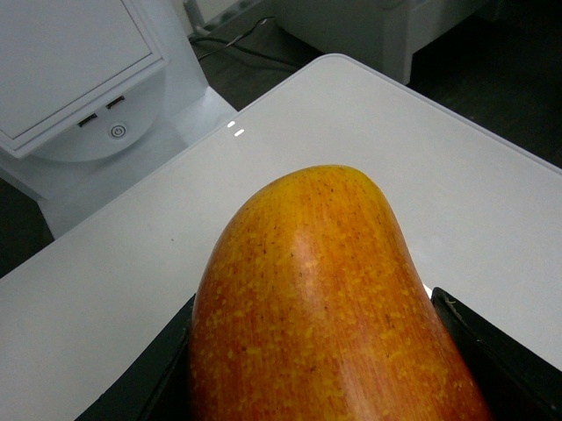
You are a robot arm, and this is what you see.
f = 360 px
Input: What distance is the white platform seen at 439,158 from the camera at? Roughly is fine.
Output: 0.22 m
Input: is the camera less than 0.11 m away from the white receipt terminal seen at 80,79
Output: No
Input: nearer the camera? pixel 491,99 or pixel 389,366
Output: Pixel 389,366
